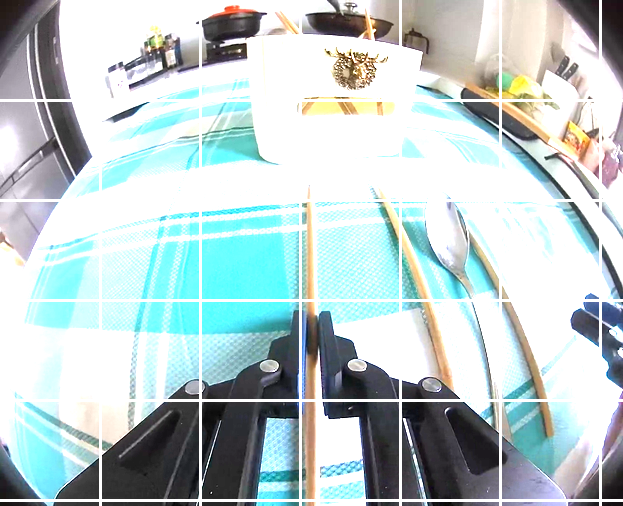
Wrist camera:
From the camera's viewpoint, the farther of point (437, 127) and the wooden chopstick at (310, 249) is point (437, 127).
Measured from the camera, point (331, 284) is 14.2 cm away.
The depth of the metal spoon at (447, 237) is 15.2 cm.
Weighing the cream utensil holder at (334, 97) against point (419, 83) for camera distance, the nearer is the cream utensil holder at (334, 97).
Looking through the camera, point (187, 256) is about 15.2 cm away.
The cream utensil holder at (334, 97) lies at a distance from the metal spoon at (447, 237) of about 14.6 cm.
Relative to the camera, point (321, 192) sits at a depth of 19.4 cm.
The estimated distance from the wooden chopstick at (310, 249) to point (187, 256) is 8.6 cm.
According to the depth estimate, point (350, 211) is 18.1 cm from the camera.
